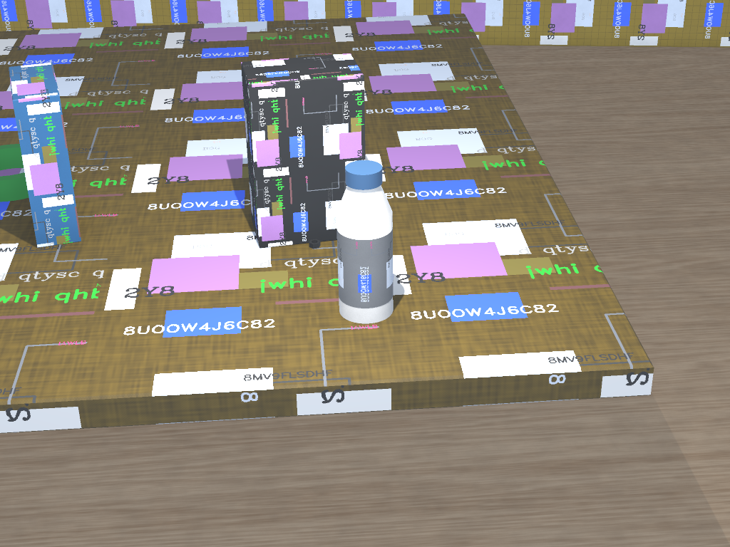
For this image, determine the depth of the surface at (245, 165). Roughly is fine.
Answer: 1282 mm
Guess how far the bottle at (365, 246) is from the lens. Roughly is fine.
Answer: 950 mm
Estimate the distance that separates the surface at (106, 170) and the box at (301, 143). Roughly is fine.
Answer: 307 mm
In this photo, does the box at (301, 143) lie less than 700 mm from the point the shot was taken from? Reply YES or NO.
Answer: NO
